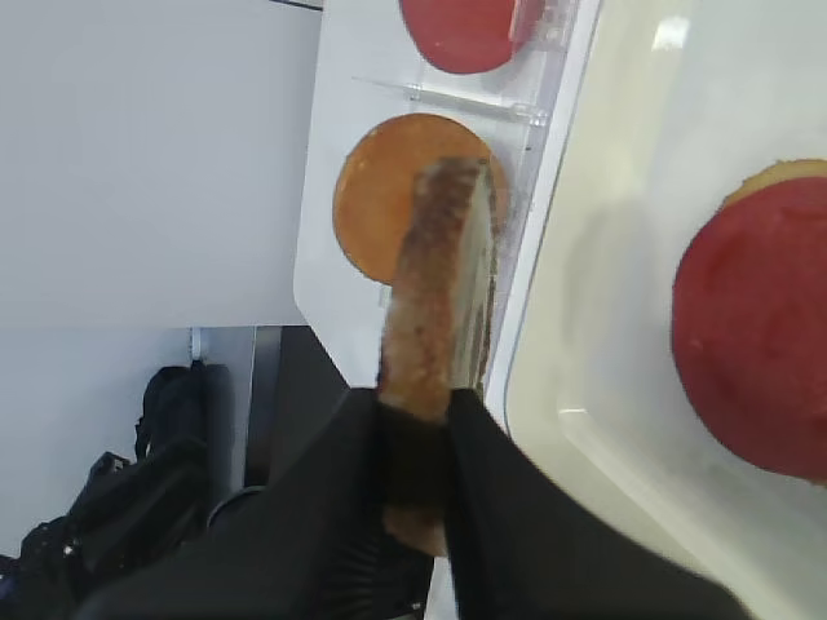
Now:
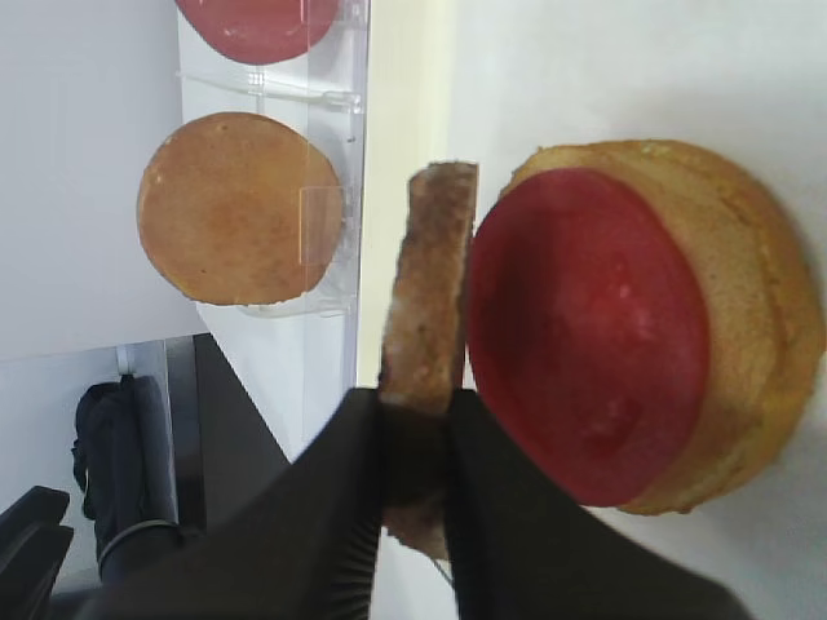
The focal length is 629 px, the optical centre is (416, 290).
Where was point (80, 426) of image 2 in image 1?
[147, 405]
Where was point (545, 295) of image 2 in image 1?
[779, 289]
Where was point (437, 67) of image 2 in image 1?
[647, 89]
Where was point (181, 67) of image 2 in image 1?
[317, 76]
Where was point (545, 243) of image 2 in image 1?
[786, 243]
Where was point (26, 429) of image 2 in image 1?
[97, 400]
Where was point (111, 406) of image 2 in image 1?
[181, 388]
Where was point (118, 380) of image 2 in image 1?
[188, 365]
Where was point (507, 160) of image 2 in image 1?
[719, 175]
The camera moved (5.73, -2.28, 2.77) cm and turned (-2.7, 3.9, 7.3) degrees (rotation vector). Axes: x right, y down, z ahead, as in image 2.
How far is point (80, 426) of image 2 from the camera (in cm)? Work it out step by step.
In image 1: (147, 405)
Lens distortion: small
Without the rotation = (147, 405) rotated by (2.7, -3.9, -7.3) degrees = (113, 414)
Disparity in x = 113 - 80 = 33 px
Pixels from centre = 113 - 416 = -303 px
Depth = (focal length * move right - pixels from centre * move ahead) / disparity = (629 * 5.73 - (-303) * 2.77) / 33 = (3604.17 - (-839.31)) / 33 = 4443.48 / 33 = 134.7 cm
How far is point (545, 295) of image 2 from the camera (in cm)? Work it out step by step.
In image 1: (779, 289)
Lens distortion: small
Without the rotation = (779, 289) rotated by (2.7, -3.9, -7.3) degrees = (720, 218)
Disparity in x = 720 - 545 = 175 px
Pixels from centre = 720 - 416 = 304 px
Depth = (focal length * move right - pixels from centre * move ahead) / disparity = (629 * 5.73 - 304 * 2.77) / 175 = (3604.17 - 842.08) / 175 = 2762.09 / 175 = 15.8 cm
